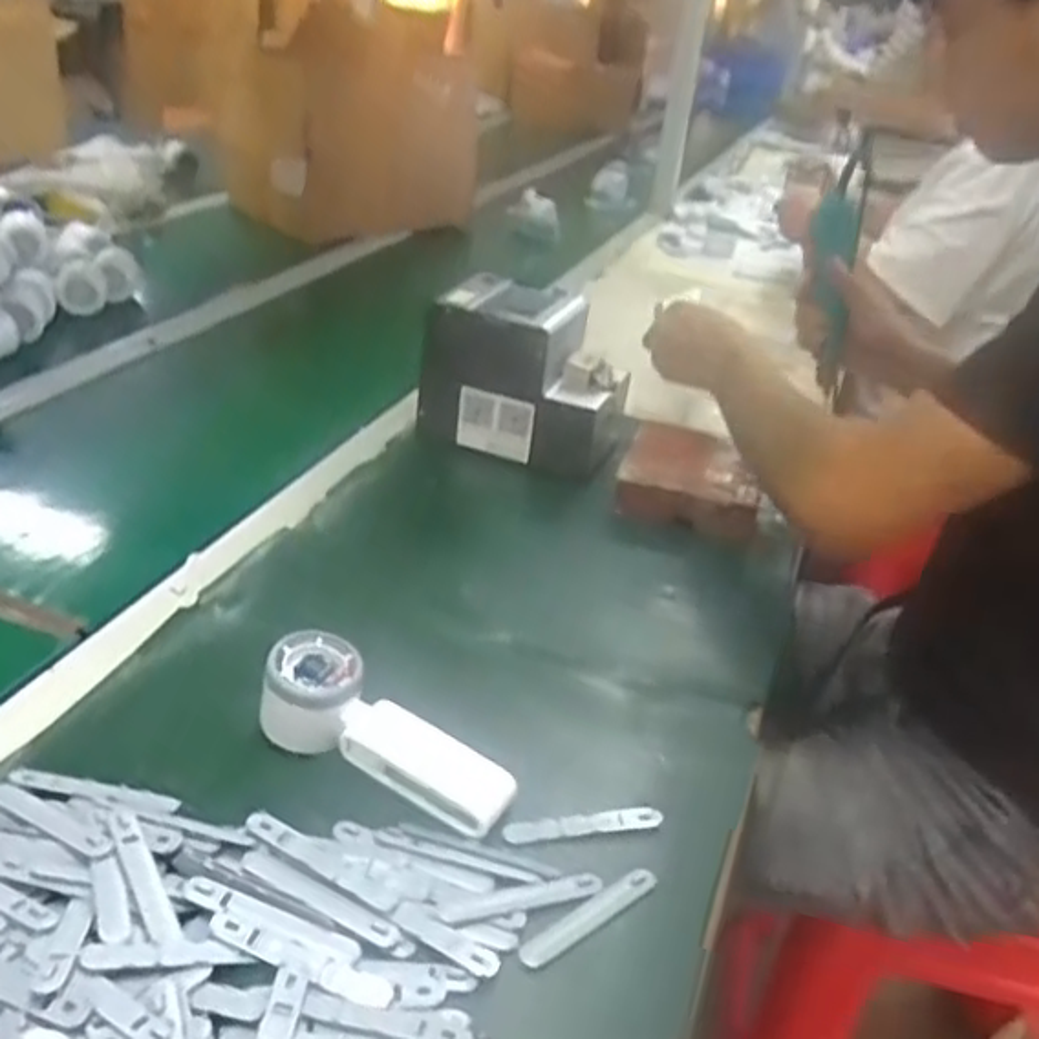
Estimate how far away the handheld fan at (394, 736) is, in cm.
61.6
